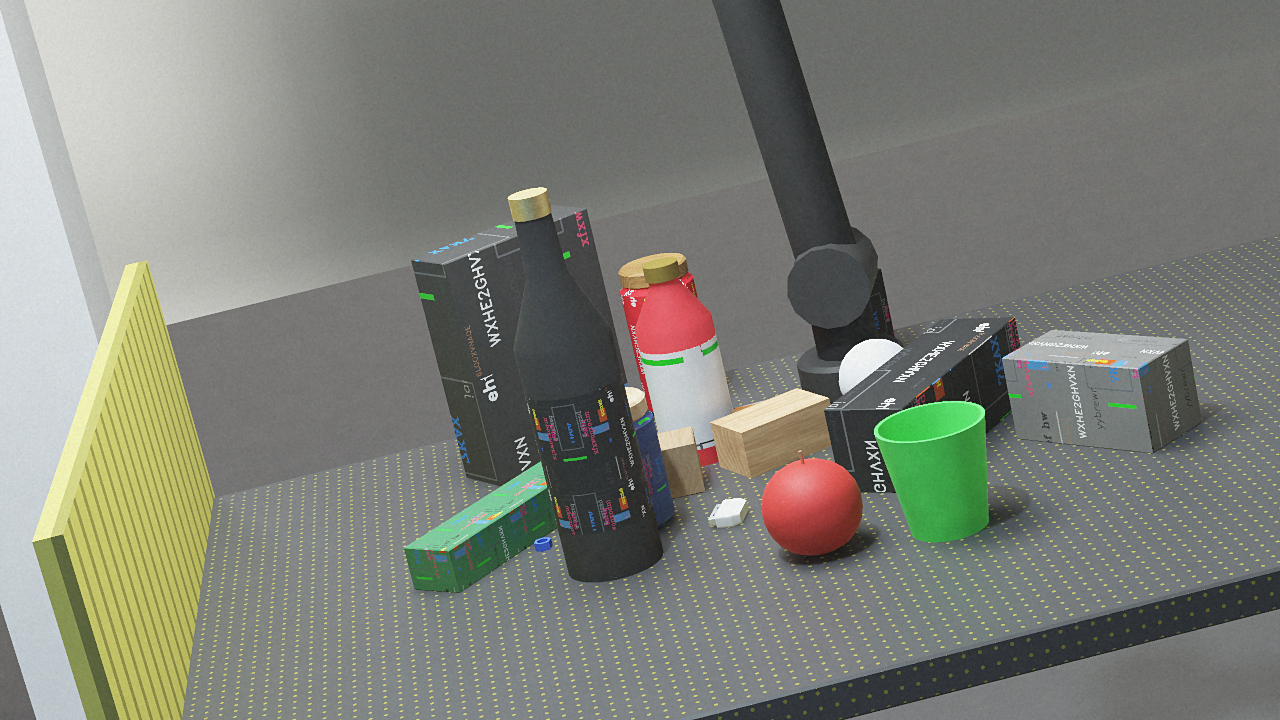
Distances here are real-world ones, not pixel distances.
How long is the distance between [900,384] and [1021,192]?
4050 millimetres

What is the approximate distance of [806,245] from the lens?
2273 mm

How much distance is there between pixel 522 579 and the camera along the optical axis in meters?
2.061

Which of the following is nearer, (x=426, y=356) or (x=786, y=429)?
(x=786, y=429)

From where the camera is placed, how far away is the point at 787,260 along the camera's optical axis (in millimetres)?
5945

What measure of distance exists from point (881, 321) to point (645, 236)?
4085 mm

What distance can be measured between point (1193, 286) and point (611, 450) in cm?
67.6

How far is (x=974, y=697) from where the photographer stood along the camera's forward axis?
3.570 metres

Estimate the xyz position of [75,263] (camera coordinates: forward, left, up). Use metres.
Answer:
(3.115, 0.667, 0.114)

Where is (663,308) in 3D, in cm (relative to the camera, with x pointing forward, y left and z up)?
(219.5, -2.0, 4.3)

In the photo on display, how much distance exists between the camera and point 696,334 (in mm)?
2195

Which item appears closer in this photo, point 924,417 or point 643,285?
point 924,417

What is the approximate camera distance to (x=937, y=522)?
76.16 inches

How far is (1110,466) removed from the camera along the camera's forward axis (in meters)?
2.012

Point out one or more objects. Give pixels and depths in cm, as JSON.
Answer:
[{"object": "block", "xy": [772, 433], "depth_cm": 217.0}, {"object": "bottle", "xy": [579, 411], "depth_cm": 197.6}]

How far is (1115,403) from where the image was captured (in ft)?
6.647

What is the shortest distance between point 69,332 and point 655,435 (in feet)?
4.105
